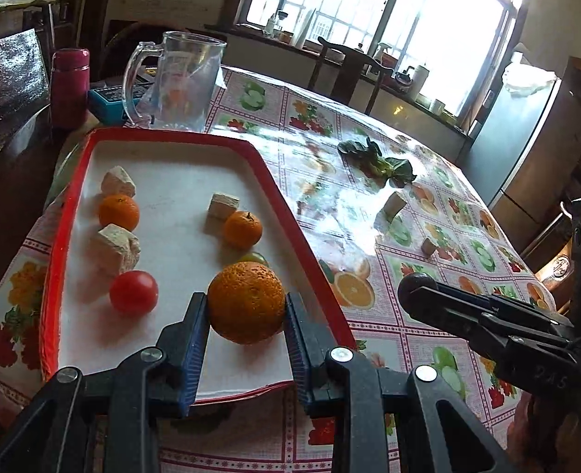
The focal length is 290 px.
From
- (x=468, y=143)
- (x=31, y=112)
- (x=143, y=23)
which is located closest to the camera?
(x=31, y=112)

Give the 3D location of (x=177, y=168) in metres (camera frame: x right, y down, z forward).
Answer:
(-0.131, -0.080, 0.311)

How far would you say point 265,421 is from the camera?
0.534 ft

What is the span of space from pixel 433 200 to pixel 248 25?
1.539m

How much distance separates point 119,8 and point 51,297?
196.9cm

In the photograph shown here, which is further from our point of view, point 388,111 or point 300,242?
point 388,111

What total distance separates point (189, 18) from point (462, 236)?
1.766m

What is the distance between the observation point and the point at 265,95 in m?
0.519

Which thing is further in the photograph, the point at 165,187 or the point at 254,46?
the point at 254,46

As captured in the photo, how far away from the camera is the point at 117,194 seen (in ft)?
0.749

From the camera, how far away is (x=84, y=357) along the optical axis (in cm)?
13.6

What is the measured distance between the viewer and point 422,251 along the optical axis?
0.402 meters

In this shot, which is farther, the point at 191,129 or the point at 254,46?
the point at 254,46

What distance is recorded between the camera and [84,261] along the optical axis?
18.1cm

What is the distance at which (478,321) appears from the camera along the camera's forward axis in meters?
0.121

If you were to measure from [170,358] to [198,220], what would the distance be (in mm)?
206

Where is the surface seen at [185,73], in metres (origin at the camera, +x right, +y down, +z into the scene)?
(-0.119, -0.195, 0.284)

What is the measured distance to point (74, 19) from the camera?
2.672ft

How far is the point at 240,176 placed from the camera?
1.141 ft

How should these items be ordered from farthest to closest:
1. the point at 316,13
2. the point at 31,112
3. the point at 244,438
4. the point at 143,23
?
the point at 316,13
the point at 143,23
the point at 31,112
the point at 244,438

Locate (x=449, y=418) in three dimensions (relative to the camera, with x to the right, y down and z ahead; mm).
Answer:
(45, 48, 57)

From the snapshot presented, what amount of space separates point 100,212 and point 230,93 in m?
0.383

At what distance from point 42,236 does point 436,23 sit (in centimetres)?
225.6
